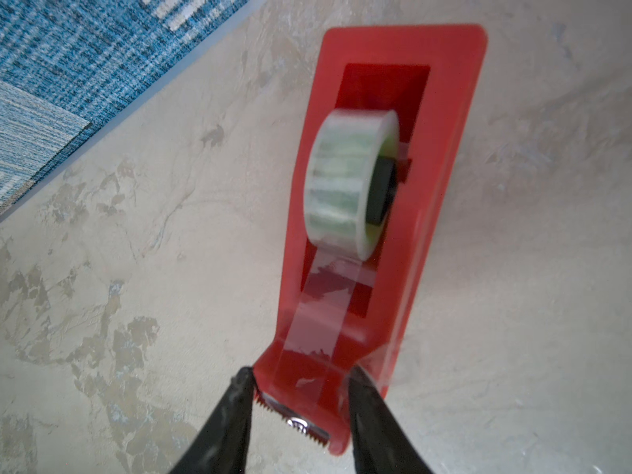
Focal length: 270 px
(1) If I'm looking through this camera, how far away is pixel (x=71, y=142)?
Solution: 0.294 m.
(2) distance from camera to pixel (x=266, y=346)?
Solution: 0.182 m.
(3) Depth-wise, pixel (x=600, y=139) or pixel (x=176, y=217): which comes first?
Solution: Pixel (x=600, y=139).
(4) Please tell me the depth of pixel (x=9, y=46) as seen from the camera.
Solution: 0.197 m.
